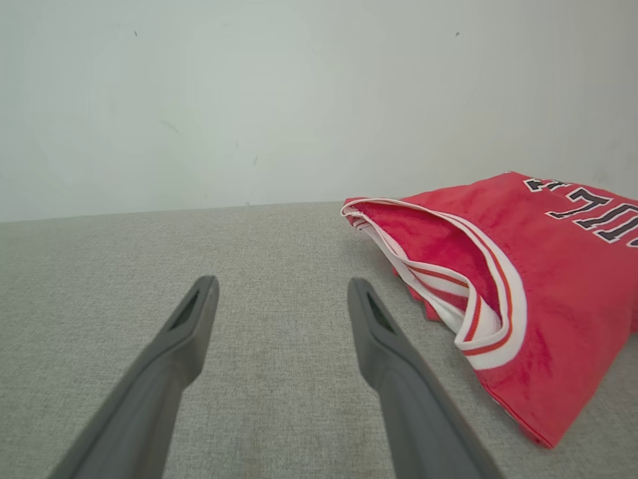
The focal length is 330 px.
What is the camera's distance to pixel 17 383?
21.6cm

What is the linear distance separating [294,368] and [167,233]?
0.27 meters

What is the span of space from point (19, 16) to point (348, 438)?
828mm

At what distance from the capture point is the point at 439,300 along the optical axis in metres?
0.24

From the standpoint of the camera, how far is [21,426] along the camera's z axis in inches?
7.51

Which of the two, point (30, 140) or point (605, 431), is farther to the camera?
point (30, 140)

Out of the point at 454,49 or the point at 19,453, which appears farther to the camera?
the point at 454,49

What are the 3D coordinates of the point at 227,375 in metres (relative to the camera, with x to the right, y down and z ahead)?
(-0.059, 0.088, 0.208)

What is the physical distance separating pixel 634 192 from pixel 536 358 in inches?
33.19

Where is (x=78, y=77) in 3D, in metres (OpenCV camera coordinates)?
(-0.461, -0.314, 0.580)

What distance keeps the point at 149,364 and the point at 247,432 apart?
136 mm

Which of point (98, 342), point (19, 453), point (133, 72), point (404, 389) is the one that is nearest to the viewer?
point (404, 389)

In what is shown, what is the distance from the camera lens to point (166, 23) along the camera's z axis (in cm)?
55.3

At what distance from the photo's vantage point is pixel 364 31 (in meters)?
0.58

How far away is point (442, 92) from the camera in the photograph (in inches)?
25.59

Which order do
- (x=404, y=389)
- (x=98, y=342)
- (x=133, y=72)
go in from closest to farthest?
(x=404, y=389), (x=98, y=342), (x=133, y=72)

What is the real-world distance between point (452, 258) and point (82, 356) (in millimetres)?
293

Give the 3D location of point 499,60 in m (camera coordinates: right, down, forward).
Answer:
(0.331, -0.328, 0.627)

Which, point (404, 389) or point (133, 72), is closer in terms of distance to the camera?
point (404, 389)

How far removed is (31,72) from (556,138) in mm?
1058

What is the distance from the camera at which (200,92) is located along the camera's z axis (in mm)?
615

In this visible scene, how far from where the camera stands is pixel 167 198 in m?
0.72

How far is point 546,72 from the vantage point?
642mm
